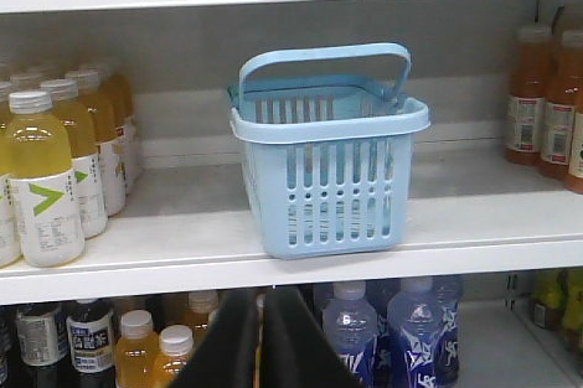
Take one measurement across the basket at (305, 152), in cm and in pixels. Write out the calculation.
Physical size ≈ 17.1 cm
Edge pixels: (243, 158), (412, 142)
Apparent size = √((412 − 243)² + (158 − 142)²) = 170 px
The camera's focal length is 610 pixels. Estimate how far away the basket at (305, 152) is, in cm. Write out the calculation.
Depth = focal length × physical size / apparent size = 610 × 17.1 / 170 = 61.4 cm
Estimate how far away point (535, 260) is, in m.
0.672
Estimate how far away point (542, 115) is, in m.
0.856
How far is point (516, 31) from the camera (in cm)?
94.6
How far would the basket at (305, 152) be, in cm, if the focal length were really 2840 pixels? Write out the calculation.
Depth = focal length × physical size / apparent size = 2840 × 17.1 / 170 = 285.7 cm
